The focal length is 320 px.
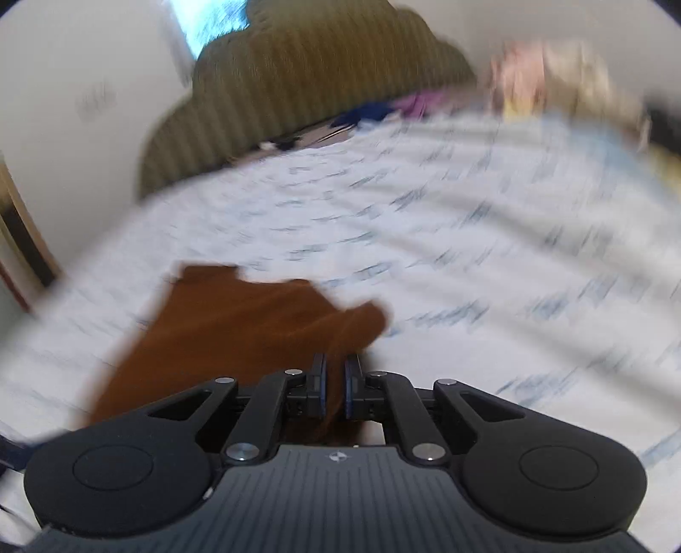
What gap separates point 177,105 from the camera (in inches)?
39.07

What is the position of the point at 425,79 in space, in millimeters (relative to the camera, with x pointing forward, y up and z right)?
(1518, 1203, 524)

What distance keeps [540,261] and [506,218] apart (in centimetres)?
6.6

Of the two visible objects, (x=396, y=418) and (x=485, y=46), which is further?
(x=485, y=46)

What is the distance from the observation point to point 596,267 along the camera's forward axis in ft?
0.565

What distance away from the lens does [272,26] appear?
1.011 meters

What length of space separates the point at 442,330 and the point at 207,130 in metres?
1.256

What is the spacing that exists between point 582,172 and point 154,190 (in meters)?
1.312

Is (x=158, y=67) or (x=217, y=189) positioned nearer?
(x=217, y=189)

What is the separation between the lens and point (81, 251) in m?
1.001

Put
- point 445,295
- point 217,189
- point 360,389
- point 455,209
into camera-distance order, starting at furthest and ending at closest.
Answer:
1. point 217,189
2. point 455,209
3. point 445,295
4. point 360,389

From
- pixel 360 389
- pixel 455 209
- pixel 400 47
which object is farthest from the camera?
pixel 400 47

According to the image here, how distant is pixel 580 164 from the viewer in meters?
0.260

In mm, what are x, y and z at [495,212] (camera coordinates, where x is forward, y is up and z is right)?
(264, 67, 149)

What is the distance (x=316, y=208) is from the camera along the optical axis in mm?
397

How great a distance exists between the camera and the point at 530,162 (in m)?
0.303

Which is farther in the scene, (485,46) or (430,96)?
(485,46)

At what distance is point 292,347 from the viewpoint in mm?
165

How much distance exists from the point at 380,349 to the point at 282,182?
39.0 cm

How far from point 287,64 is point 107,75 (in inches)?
31.02

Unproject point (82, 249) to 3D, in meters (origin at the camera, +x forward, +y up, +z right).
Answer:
(1.003, 0.145, -1.060)

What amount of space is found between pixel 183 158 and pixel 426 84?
1.398 metres

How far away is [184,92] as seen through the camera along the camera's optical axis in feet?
3.317
